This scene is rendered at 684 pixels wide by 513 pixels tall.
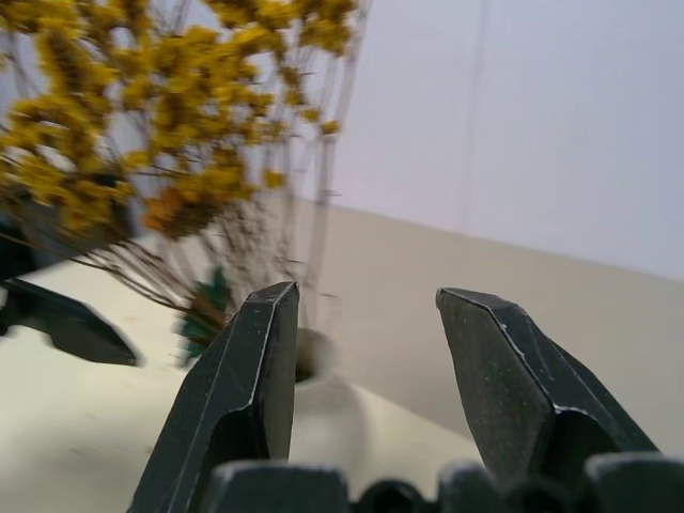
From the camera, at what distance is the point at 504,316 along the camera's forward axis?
0.08m

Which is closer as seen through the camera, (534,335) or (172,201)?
(534,335)

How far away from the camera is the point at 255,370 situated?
65 mm

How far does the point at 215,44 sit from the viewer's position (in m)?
0.16

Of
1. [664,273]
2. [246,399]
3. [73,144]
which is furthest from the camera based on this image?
[664,273]

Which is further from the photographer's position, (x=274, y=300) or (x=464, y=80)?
(x=464, y=80)

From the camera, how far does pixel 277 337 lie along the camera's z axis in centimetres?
7.3

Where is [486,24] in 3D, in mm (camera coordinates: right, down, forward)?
(199, -308, 555)

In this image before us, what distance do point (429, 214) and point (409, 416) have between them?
0.41 m

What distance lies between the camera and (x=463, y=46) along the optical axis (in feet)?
1.90

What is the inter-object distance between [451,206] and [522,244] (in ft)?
0.39

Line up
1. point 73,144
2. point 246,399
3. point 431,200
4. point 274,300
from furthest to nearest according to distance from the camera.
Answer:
1. point 431,200
2. point 73,144
3. point 274,300
4. point 246,399

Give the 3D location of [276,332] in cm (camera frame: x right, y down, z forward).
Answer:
(-1.1, 1.3, 7.3)

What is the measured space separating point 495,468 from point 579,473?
0.02 metres

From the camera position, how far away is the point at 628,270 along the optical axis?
56.4 cm

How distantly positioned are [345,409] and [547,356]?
300 millimetres

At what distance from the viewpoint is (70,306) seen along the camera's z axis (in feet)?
0.69

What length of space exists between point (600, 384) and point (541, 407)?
0.035 ft

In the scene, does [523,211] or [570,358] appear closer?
[570,358]

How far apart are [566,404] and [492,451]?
0.02 metres

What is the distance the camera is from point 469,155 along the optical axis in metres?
0.62

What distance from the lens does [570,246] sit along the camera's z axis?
57.4cm

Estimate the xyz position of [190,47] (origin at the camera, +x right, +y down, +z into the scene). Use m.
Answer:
(-0.055, -0.079, 0.158)
